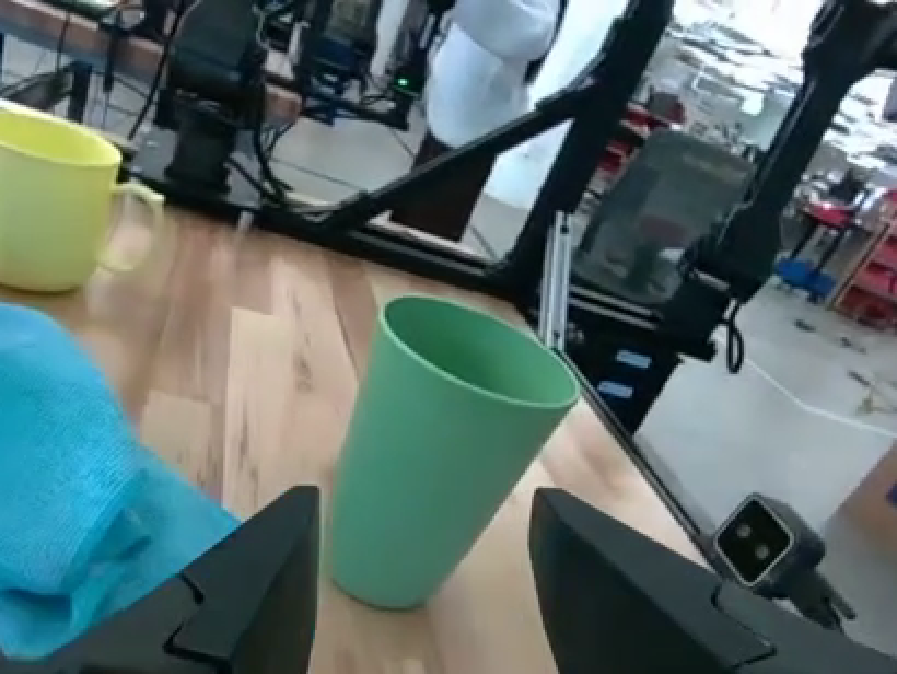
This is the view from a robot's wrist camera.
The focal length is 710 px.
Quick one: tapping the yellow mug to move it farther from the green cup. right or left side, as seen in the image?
right
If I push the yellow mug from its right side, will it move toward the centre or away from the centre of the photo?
away from the centre
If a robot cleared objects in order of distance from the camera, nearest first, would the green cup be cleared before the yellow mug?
yes
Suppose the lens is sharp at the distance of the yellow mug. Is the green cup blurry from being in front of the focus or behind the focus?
in front of the focus
